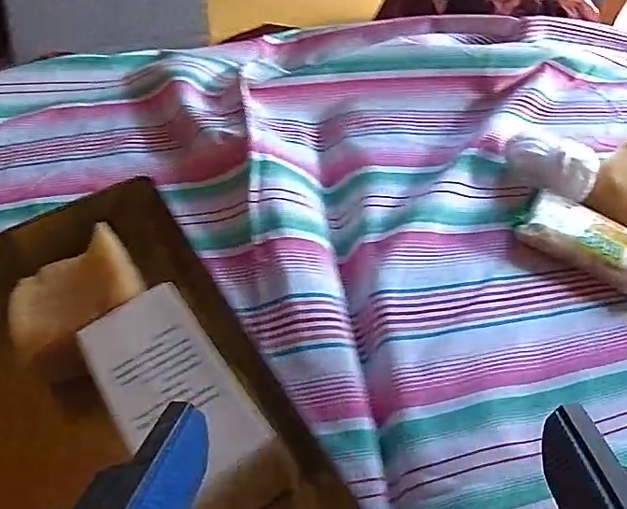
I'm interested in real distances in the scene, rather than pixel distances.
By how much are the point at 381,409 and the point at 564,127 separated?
1.010 feet

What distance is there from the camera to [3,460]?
0.257m

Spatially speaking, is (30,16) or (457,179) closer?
(457,179)

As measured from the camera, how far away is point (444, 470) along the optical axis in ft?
0.816

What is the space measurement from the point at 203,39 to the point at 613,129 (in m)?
0.723

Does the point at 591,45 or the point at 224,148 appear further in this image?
the point at 591,45

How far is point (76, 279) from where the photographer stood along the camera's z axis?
0.275 meters

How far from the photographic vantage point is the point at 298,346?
0.293 meters

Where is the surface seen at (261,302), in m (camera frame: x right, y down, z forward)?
(-0.029, 0.026, 0.316)

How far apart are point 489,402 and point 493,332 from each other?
46 mm

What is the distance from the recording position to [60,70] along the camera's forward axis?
0.474 meters

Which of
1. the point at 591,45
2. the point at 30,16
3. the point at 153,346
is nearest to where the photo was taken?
the point at 153,346

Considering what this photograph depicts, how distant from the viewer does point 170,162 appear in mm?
404

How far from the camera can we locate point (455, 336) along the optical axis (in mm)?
301

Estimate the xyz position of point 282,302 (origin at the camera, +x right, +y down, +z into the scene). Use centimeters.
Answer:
(-1.7, 2.6, 31.0)

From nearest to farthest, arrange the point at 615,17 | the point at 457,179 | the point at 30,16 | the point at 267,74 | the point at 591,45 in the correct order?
1. the point at 457,179
2. the point at 267,74
3. the point at 591,45
4. the point at 30,16
5. the point at 615,17

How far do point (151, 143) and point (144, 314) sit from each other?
20.7 cm

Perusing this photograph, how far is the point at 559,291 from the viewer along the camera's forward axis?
325 mm

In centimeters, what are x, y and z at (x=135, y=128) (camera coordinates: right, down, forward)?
(-14.2, -9.9, 43.2)

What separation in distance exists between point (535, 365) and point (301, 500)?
0.143 metres

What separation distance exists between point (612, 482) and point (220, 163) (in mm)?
341

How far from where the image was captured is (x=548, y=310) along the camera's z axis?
0.315m

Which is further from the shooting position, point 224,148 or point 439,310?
point 224,148
